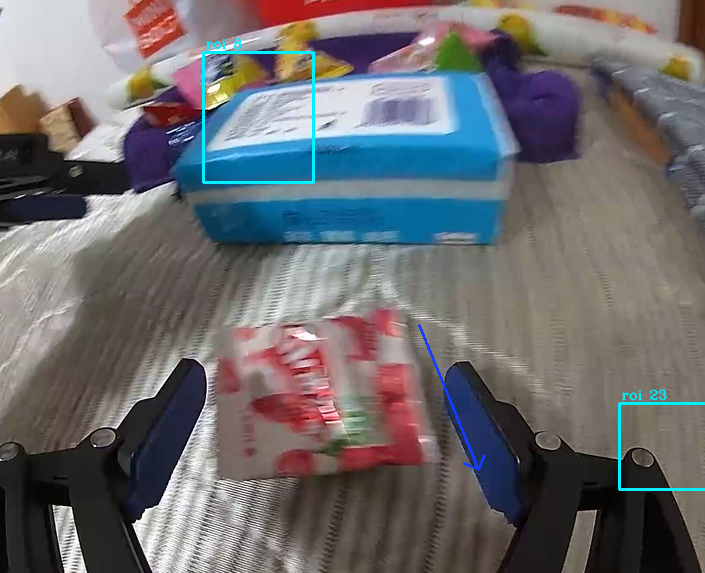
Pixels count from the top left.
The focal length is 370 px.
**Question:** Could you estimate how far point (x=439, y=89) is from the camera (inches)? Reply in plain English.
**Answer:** About 6.1 inches from the camera.

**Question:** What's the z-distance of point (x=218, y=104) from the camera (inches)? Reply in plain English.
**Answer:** I'd say 9.0 inches.

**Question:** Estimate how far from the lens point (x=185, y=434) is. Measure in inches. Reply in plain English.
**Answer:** Somewhere near 3.5 inches.

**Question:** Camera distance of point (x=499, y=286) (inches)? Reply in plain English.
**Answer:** Maybe 5.9 inches.

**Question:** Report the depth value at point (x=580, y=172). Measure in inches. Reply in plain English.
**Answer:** Point (x=580, y=172) sits about 7.6 inches away.

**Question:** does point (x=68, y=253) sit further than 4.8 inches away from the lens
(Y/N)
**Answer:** Y.

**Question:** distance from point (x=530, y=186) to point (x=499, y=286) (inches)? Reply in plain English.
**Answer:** I'd say 3.2 inches.

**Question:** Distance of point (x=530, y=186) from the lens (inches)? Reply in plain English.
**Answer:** Its depth is about 7.5 inches.

